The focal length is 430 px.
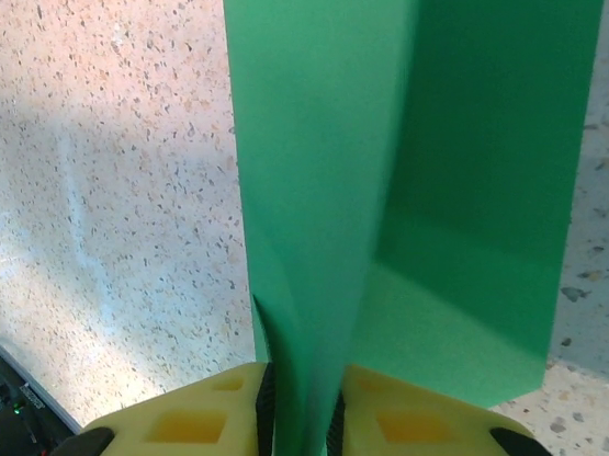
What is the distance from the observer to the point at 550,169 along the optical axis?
0.082m

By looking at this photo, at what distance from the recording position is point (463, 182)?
0.090 meters

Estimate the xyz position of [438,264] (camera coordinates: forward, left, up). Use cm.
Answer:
(9.8, -3.0, -0.8)

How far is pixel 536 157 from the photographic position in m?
0.083

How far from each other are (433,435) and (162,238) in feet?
0.469

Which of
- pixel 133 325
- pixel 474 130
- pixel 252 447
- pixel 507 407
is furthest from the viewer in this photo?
pixel 133 325

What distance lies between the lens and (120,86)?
17.0 cm

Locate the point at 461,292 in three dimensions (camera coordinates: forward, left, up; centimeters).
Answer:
(9.8, -3.5, -1.4)

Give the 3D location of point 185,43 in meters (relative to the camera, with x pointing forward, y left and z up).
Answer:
(0.140, 0.039, 0.061)

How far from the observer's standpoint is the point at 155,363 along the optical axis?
0.224 metres

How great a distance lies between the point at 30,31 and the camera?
0.666ft

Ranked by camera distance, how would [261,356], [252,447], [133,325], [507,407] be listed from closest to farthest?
[252,447] < [507,407] < [261,356] < [133,325]

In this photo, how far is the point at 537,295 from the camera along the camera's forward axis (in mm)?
92

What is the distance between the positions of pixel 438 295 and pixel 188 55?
0.109m

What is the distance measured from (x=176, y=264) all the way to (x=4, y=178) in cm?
18.8

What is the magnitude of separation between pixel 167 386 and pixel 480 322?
0.584 ft

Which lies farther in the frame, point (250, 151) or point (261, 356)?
point (261, 356)

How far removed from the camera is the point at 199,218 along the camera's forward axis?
0.163 meters

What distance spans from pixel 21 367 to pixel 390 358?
44.1 cm

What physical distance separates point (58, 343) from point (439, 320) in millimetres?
312

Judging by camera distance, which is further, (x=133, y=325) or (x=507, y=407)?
(x=133, y=325)

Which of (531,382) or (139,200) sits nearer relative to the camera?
(531,382)

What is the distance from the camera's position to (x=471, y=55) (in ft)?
0.268
